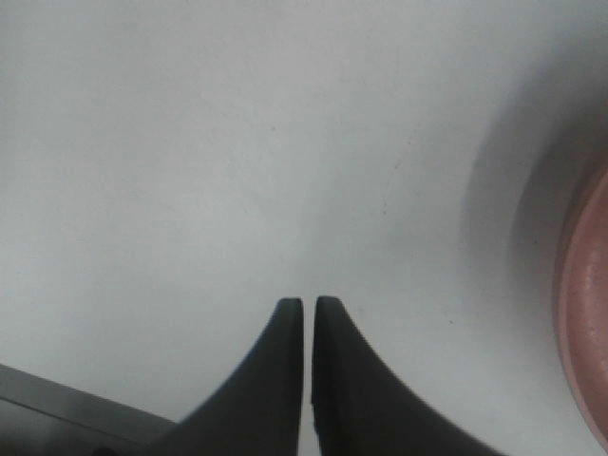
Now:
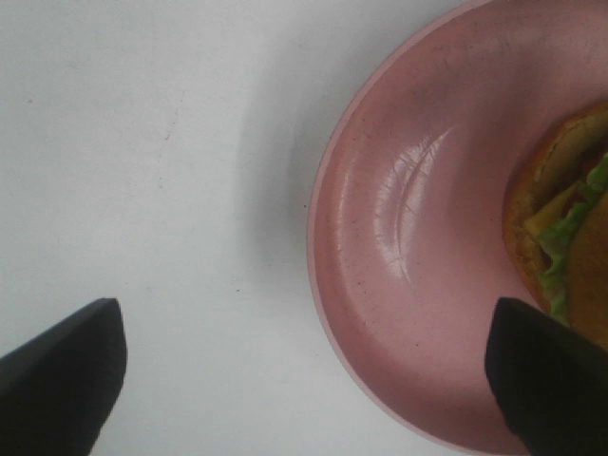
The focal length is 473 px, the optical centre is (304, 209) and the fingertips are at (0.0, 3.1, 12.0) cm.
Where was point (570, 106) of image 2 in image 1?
out of view
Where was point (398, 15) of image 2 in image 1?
out of view
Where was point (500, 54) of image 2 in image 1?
out of view
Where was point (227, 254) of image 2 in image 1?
[444, 283]
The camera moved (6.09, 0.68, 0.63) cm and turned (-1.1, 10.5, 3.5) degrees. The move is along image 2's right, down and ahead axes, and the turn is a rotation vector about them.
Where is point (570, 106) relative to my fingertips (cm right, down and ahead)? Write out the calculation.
In image 1: out of view, so can't triangulate
Depth ≈ 20.9 cm
Right of the camera ≈ 11.6 cm
Down from the camera ≈ -4.5 cm
From the fingertips = (right, down, depth) − fingertips = (11.6, -4.5, 20.9) − (0.0, 3.1, 12.0) = (11.6, -7.6, 8.9) cm
Between the fingers? no
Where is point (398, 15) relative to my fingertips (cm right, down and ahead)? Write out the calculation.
In image 1: out of view, so can't triangulate
Depth ≈ 20.8 cm
Right of the camera = (x − centre x) × depth ÷ focal length = (398 − 304) × 20.8 ÷ 473 = 4.1 cm
Down from the camera = (y − centre y) × depth ÷ focal length = (15 − 209) × 20.8 ÷ 473 = -8.5 cm
From the fingertips = (right, down, depth) − fingertips = (4.1, -8.5, 20.8) − (0.0, 3.1, 12.0) = (4.1, -11.6, 8.8) cm
Between the fingers? no
